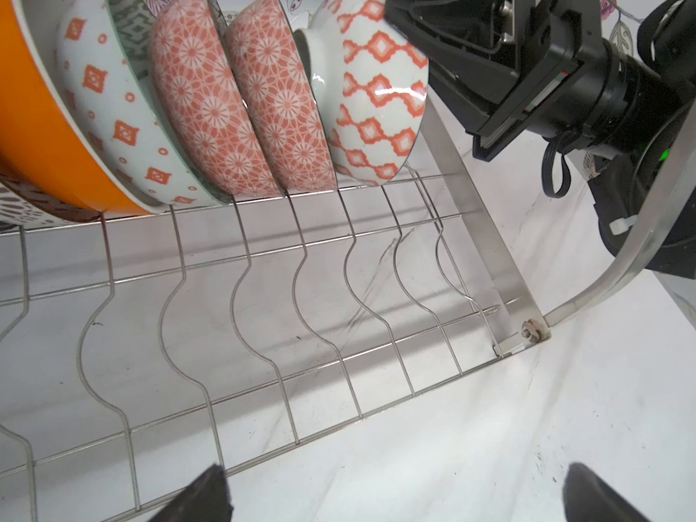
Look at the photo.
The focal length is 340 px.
Prompt: Would you say the orange bowl seen at <8, 103> sits to the left of the claw?
Response: yep

Prompt: Should the gripper translate right or left in the image frame to increase separation from the diamond-print bowl seen at <103, 31>?
Response: right

Prompt: Does pushing the gripper 20 centimetres ahead make its fingertips overshoot the diamond-print bowl seen at <103, 31>?
Response: yep

